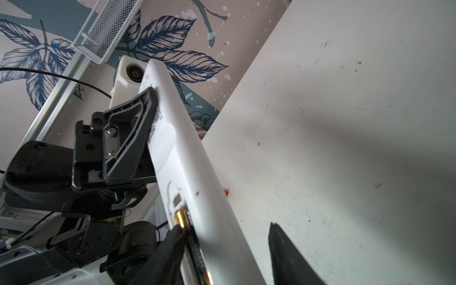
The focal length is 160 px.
> To avoid the battery seen at (x=189, y=226), does the gripper go right or left?
right
> Is the remote control seen at (x=187, y=153) left or right of the fingertips from this viewpoint?
left
> To get to the battery seen at (x=189, y=226), does the remote control seen at (x=187, y=153) need to travel up or down in the frame?
down
> i'm wondering: would 10 mm forward take the fingertips past the remote control seen at (x=187, y=153)? True or false?
false
